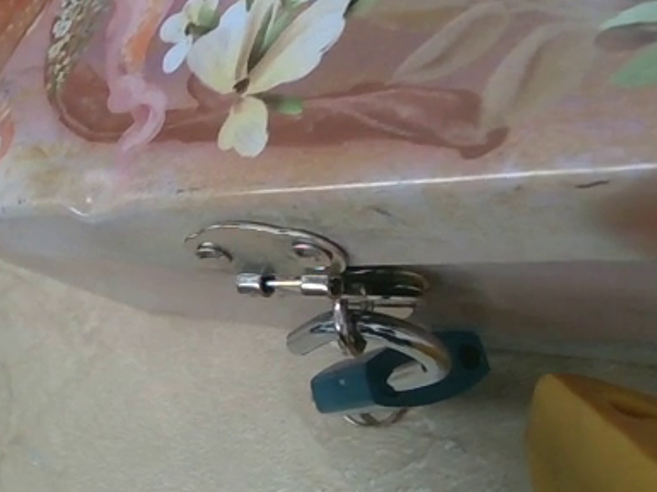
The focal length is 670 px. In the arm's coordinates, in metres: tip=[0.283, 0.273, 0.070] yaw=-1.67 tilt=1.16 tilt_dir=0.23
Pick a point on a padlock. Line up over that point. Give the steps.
Padlock: pixel (393, 373)
Spot straight below the gripper: (430, 465)
Error right in the image ≈ 0.010 m (measured parallel to the ground, though from here the point appears left of the landing spot)
Error up in the image ≈ 0.009 m
Image right, in the arm's axes = (cos(yaw), sin(yaw)) = (cos(-1.67), sin(-1.67)) = (-0.099, -0.995)
Image up, in the arm's axes = (-sin(yaw), cos(yaw)) = (0.995, -0.099)
Move = error right × image right + error up × image up = 0.010 × (-0.099, -0.995) + 0.009 × (0.995, -0.099) = (0.008, -0.011) m
Target = tip + move = (0.283, 0.273) + (0.008, -0.011) = (0.291, 0.262) m
Distance to move = √(0.008² + (-0.011)²) = 0.014 m
Lined up already (within 0.02 m)? 0.014 < 0.02, so yes
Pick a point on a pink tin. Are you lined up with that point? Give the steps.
Pink tin: pixel (468, 14)
Spot straight below the gripper: (430, 465)
Error right in the image ≈ 0.048 m
Error up in the image ≈ 0.024 m
Image right, in the arm's axes = (cos(yaw), sin(yaw)) = (cos(-1.67), sin(-1.67)) = (-0.099, -0.995)
Image up, in the arm's axes = (-sin(yaw), cos(yaw)) = (0.995, -0.099)
Move = error right × image right + error up × image up = 0.048 × (-0.099, -0.995) + 0.024 × (0.995, -0.099) = (0.019, -0.050) m
Target = tip + move = (0.283, 0.273) + (0.019, -0.050) = (0.302, 0.223) m
Distance to move = √(0.019² + (-0.050)²) = 0.053 m
Lined up (within 0.02 m)? 0.053 ≥ 0.02, so no
